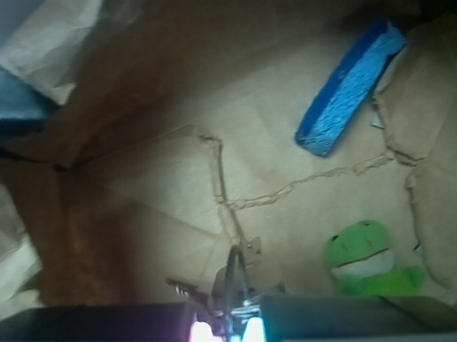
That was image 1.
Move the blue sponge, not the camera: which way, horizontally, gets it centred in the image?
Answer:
Left
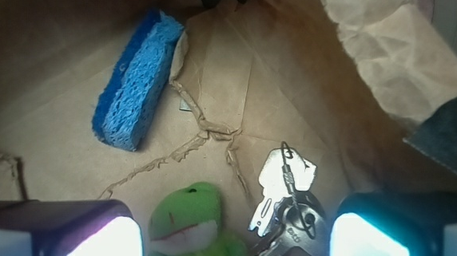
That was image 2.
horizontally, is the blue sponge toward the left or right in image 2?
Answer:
Left
